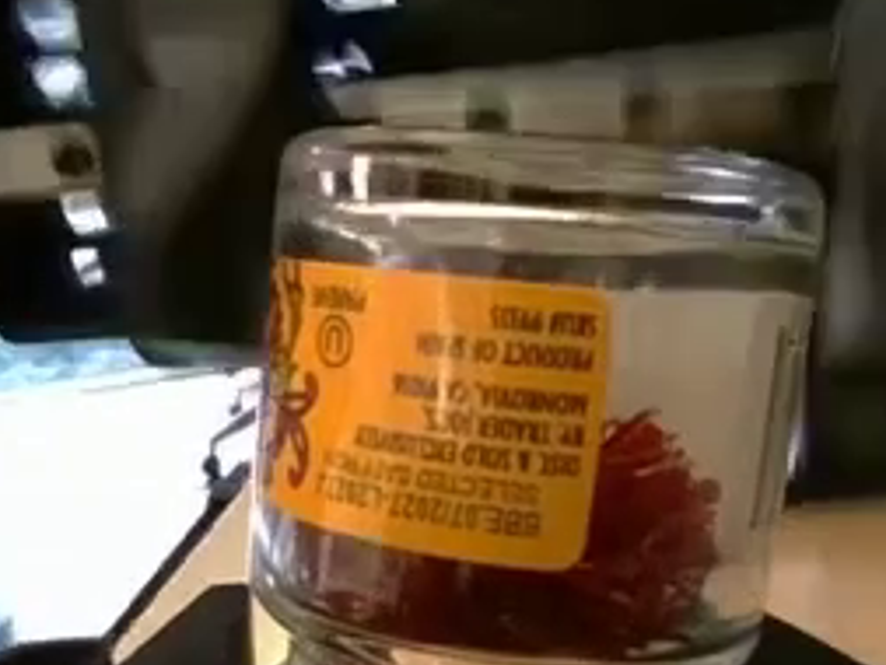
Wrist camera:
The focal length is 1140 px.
Input: Hey, quick one: is the yellow label or the labelled spice jar the smaller object in real life?
Output: The yellow label.
Input: Looking through the camera, how would the yellow label at (439, 369) have to move, left/right, up/down and forward/back, to end up at the labelled spice jar at (541, 292)?
Output: Right 0.6cm; up 0.5cm; back 0.2cm.
